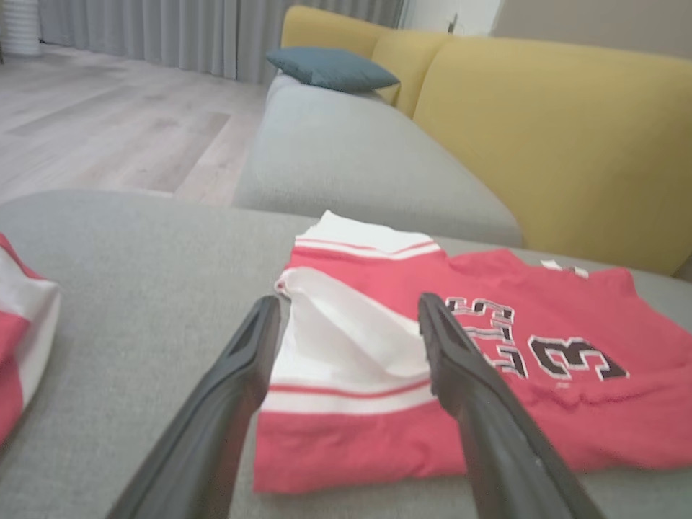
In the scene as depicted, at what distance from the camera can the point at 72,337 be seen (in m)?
0.215

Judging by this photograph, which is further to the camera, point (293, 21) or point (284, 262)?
point (293, 21)

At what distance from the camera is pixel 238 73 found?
333.3cm

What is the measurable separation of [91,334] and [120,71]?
3.171m

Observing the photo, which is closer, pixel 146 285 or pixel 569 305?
pixel 146 285

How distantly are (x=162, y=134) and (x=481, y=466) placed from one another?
1913mm

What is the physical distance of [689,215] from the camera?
0.618 metres

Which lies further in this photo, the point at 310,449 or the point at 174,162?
the point at 174,162

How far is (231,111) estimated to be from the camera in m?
2.272

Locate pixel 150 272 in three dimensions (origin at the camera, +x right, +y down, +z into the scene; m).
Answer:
(-0.157, 0.010, 0.281)

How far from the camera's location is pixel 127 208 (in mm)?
371

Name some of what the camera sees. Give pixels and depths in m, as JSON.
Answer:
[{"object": "teal cushion", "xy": [331, 68], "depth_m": 1.541}]

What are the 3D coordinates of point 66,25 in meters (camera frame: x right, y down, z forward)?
(-2.372, -1.993, 2.941)

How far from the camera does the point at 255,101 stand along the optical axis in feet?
8.801

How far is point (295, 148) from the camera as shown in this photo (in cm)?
70.8

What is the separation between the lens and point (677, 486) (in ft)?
0.689

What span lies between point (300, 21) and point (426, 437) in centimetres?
291.7

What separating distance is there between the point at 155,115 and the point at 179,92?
27.09 inches
